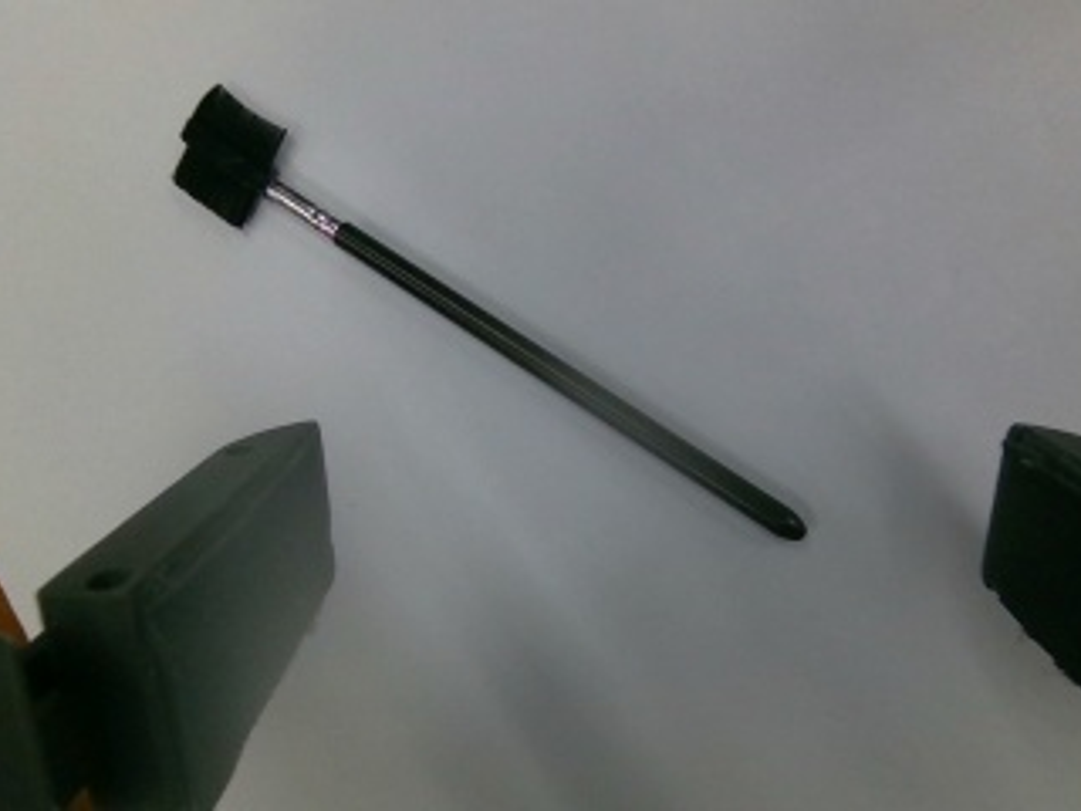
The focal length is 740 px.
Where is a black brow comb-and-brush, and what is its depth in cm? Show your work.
Position in the image: (224, 174)
Edges: (187, 129), (780, 536)
Size in the image = √((780 - 187)² + (536 - 129)²) = 719 px
Real size ≈ 15.9 cm
Distance from the camera = focal length · real size / size in the image = 740 · 15.9 / 719 = 16.4 cm
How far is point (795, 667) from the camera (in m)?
0.143
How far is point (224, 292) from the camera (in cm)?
17.3
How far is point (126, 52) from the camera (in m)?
0.176
